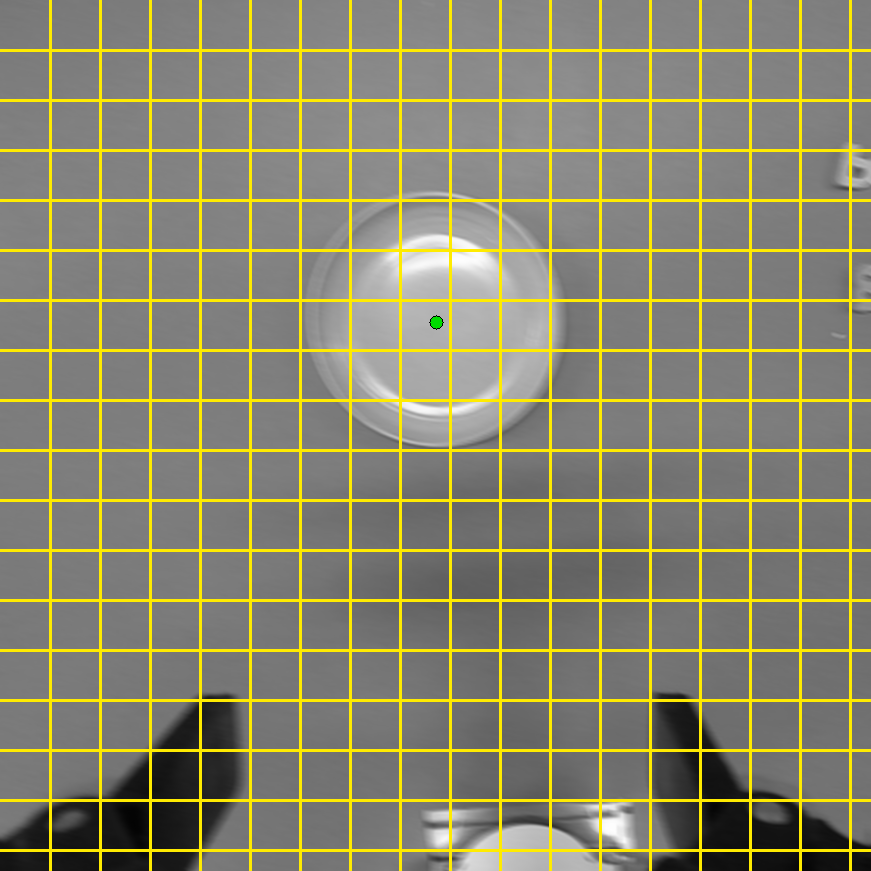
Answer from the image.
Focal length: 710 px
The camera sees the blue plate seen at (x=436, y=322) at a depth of 56.9 cm.
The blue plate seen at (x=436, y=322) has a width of 20.0 cm.
